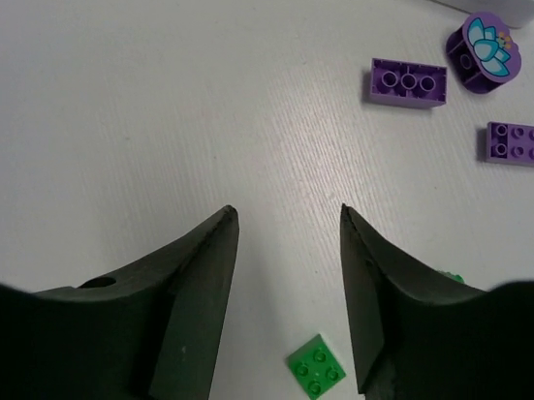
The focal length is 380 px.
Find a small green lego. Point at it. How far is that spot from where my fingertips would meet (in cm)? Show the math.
Where the fingertips would meet: pixel (288, 215), depth ≈ 14.9 cm
Small green lego: pixel (317, 366), depth ≈ 28.0 cm
Ahead = object depth - fingertip depth = 28.0 - 14.9 = 13.1 cm
Right of the fingertips ≈ 1.6 cm
Down from the fingertips ≈ 12.7 cm
Straight-line distance = √(ahead² + right² + down²) = √(13.1² + 1.6² + 12.7²) = 18.3 cm
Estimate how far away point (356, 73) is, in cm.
33.0
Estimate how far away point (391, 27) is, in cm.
33.8
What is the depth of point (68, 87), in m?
0.308
